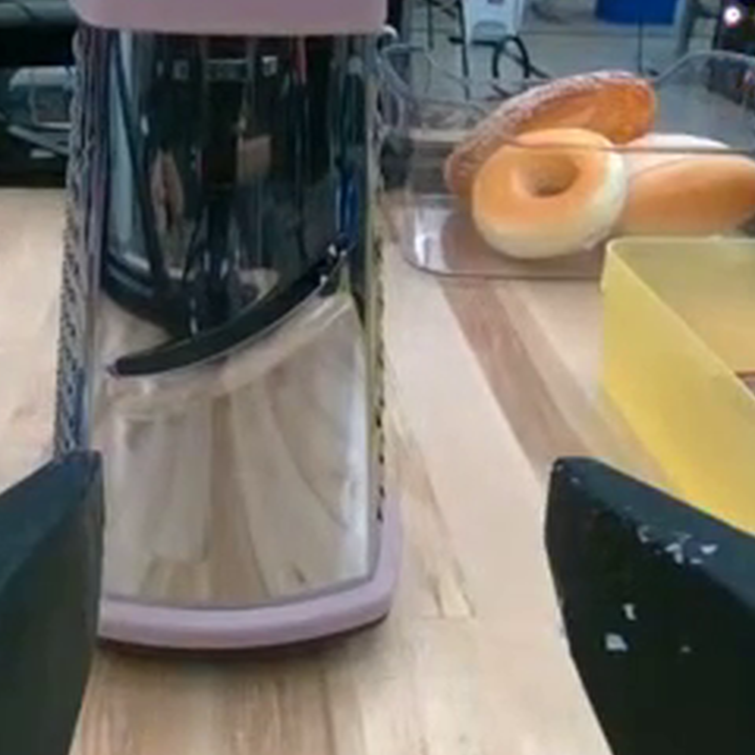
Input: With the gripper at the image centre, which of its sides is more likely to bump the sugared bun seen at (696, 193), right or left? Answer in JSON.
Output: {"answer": "right"}
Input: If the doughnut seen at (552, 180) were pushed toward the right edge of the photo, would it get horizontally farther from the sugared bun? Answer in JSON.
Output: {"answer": "no"}
